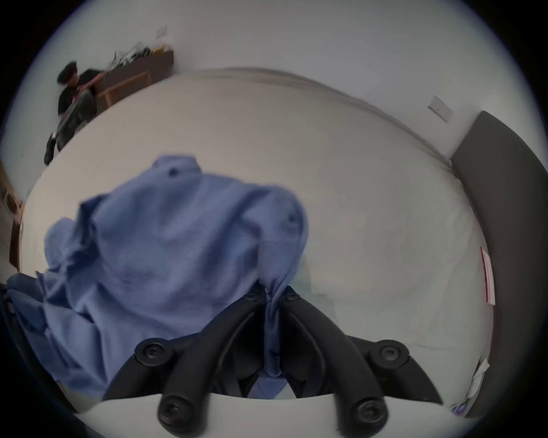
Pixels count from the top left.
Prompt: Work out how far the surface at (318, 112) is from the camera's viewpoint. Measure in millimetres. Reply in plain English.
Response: The depth of the surface at (318, 112) is 402 mm.

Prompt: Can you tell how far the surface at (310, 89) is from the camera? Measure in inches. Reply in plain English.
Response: From where the picture was taken, the surface at (310, 89) is about 22.6 in away.

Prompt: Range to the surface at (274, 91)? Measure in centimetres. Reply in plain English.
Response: From the lens, the surface at (274, 91) is about 47.5 cm away.

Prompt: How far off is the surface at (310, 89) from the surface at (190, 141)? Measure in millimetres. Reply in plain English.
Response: A straight line from the surface at (190, 141) to the surface at (310, 89) would be 637 mm long.

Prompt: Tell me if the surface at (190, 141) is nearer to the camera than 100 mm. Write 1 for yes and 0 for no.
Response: 0

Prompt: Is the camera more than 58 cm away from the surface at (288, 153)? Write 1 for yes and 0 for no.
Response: 0

